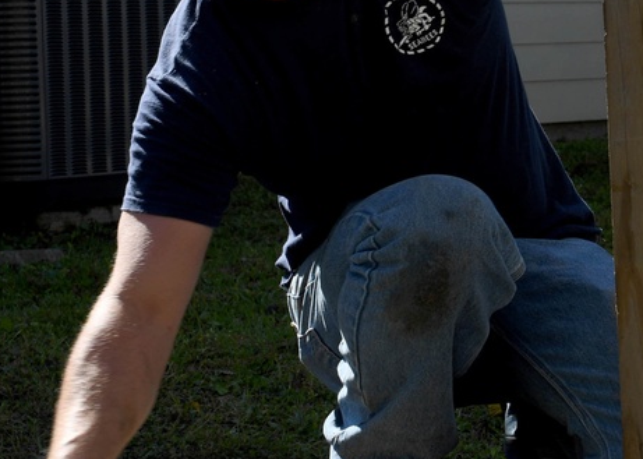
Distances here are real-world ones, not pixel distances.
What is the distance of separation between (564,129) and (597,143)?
0.53m

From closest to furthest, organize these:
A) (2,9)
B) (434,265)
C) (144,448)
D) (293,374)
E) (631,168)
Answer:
(631,168) → (434,265) → (144,448) → (293,374) → (2,9)

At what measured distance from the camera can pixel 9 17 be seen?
6034 millimetres

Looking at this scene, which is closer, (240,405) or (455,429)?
(455,429)

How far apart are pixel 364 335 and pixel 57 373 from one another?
1.77 m

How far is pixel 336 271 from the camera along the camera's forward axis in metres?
2.58

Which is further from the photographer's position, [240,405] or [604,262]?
[240,405]

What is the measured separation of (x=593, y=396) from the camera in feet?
8.48

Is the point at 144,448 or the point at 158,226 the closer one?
the point at 158,226

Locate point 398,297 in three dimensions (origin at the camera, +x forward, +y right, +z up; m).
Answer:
(2.47, 0.12, -0.11)

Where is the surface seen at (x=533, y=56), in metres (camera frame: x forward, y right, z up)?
(9.81, 1.31, 1.08)

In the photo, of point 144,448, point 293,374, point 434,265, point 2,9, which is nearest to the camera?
point 434,265

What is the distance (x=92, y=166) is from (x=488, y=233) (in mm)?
4035

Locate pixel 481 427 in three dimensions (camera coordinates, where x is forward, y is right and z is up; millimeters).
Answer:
(3637, 368, -457)

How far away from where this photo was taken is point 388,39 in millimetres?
2623

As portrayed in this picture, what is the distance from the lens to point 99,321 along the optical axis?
2326 mm

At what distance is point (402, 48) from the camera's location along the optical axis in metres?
2.63

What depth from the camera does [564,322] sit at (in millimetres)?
2635

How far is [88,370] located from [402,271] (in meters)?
0.52

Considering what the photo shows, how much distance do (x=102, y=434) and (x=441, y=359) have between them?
607 millimetres

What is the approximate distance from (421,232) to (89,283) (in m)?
3.02

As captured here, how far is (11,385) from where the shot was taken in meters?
3.96

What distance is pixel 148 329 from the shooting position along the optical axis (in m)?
2.35
